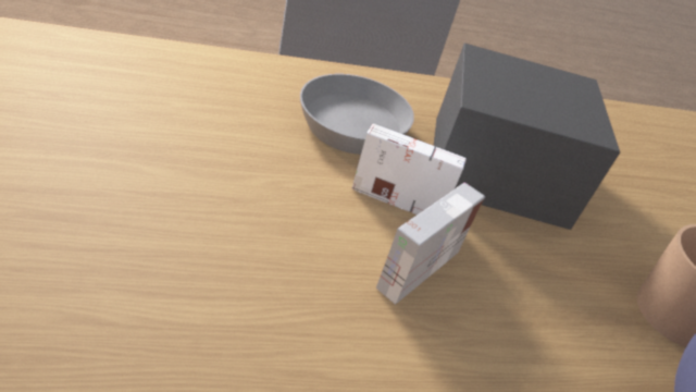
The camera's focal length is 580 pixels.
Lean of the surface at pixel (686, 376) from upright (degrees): 5
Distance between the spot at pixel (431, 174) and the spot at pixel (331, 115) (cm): 16.0
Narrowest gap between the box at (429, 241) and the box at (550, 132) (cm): 6.5
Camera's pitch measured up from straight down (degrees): 50
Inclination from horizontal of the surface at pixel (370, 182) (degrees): 90
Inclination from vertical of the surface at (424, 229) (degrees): 90
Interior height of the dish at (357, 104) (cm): 2.1
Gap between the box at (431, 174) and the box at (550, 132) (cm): 2.4
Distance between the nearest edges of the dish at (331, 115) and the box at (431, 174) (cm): 2.9
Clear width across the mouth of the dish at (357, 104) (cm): 11.9
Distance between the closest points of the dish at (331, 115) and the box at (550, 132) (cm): 2.9
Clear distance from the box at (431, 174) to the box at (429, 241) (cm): 2.1
